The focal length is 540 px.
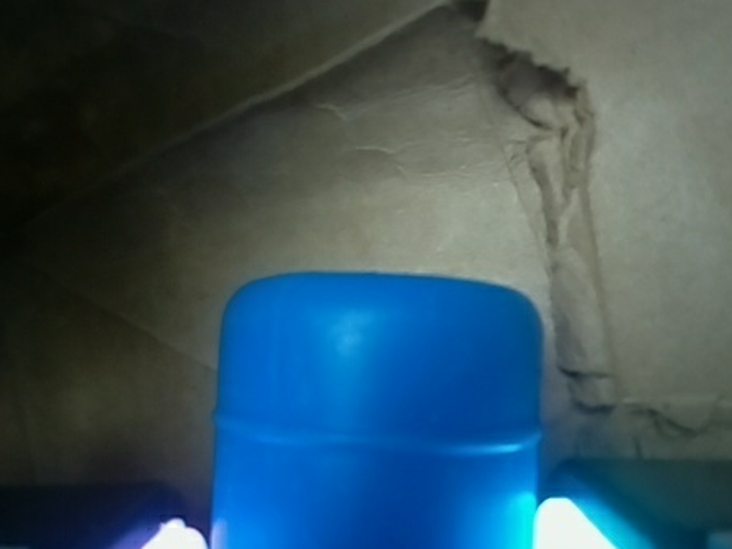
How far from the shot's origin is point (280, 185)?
8.0 cm

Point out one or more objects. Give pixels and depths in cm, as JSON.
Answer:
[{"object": "bottle", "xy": [373, 497], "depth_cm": 5.7}]

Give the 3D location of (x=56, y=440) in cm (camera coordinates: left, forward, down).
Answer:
(5.1, 8.4, 2.7)

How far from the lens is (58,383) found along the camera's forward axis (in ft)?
0.281

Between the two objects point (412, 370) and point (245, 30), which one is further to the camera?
point (245, 30)

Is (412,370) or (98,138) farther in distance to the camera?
(98,138)

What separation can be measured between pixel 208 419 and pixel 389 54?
0.059m

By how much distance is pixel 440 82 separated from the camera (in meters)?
0.076

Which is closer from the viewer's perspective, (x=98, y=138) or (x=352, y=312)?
(x=352, y=312)

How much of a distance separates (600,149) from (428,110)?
2.3cm

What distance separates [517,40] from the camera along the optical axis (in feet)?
0.244

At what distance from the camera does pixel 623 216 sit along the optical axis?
0.222 feet

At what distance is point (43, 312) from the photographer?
8.8cm

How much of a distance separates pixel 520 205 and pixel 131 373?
6.3 cm

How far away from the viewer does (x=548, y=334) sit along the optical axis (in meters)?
0.067

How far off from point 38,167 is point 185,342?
37 millimetres

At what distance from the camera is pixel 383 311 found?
6.1 cm

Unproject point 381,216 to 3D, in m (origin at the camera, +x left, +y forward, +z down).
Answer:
(-0.002, 0.075, -0.008)
